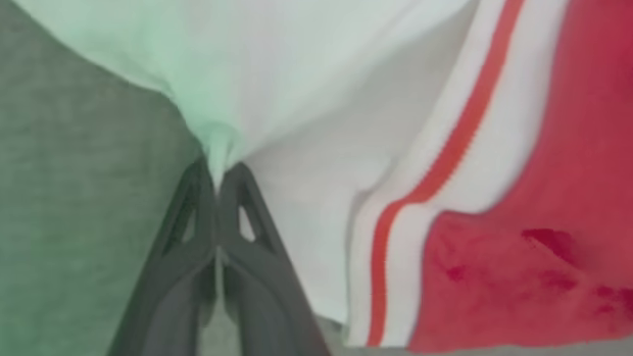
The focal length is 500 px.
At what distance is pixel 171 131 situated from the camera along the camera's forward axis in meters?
0.10

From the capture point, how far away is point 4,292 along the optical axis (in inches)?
3.74

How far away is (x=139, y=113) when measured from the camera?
0.307ft

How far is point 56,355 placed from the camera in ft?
0.34

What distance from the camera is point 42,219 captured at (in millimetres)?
93

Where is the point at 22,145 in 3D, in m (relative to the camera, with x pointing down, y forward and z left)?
(-0.005, 0.088, 0.055)

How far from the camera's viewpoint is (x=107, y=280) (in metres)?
0.10

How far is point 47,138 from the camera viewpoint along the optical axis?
0.09 meters

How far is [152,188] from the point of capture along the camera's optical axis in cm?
9.9

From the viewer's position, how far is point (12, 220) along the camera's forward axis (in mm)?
91

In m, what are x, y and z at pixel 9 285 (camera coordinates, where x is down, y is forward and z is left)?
(0.022, 0.095, 0.060)

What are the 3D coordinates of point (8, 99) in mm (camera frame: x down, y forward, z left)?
(-14, 84, 57)
